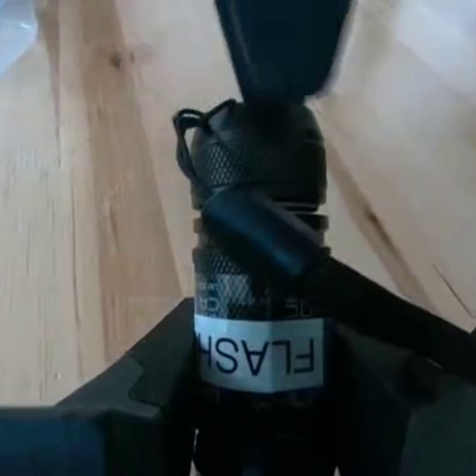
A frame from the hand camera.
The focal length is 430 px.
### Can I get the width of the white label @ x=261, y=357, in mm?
The white label @ x=261, y=357: about 12 millimeters.

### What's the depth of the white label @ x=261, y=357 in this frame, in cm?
7.1 centimeters or so.

